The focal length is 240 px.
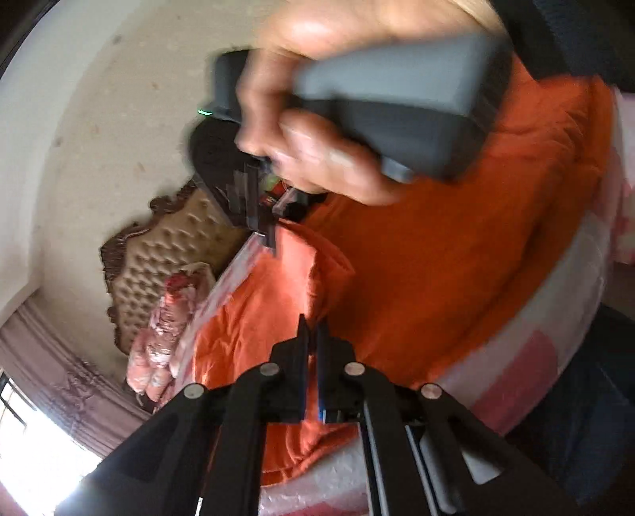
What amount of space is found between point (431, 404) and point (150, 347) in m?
1.636

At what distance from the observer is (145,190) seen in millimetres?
1412

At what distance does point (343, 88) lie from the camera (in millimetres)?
62

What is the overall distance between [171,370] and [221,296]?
1282mm

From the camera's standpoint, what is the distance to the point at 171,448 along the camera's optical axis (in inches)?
1.66

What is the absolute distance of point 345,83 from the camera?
6.0 centimetres

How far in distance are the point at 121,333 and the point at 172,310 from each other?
139.7cm

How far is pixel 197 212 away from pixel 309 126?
5.331ft

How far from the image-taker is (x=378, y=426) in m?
0.056

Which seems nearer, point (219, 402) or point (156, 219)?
point (219, 402)

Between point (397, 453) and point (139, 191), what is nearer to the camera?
point (397, 453)

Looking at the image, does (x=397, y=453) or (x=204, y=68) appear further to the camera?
(x=204, y=68)

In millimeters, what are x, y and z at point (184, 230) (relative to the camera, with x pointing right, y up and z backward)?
(-907, 220, -1507)

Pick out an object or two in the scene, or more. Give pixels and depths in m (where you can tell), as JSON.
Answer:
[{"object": "tufted headboard", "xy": [167, 254], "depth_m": 1.561}, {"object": "orange pants", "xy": [437, 246]}]

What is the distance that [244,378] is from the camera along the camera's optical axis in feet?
0.245

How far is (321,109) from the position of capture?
79mm

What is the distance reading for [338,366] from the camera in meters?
0.086

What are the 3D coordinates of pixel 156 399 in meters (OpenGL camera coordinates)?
(-1.355, -1.166, -1.503)
